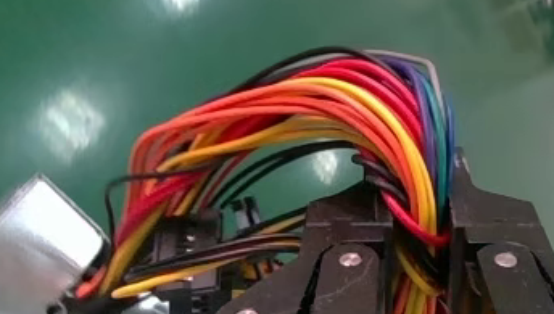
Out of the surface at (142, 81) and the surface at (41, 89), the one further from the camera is the surface at (142, 81).
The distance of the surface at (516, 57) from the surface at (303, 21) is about 282 cm.
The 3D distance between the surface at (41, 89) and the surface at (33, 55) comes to 7 cm.
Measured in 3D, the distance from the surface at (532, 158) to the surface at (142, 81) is 318 cm.
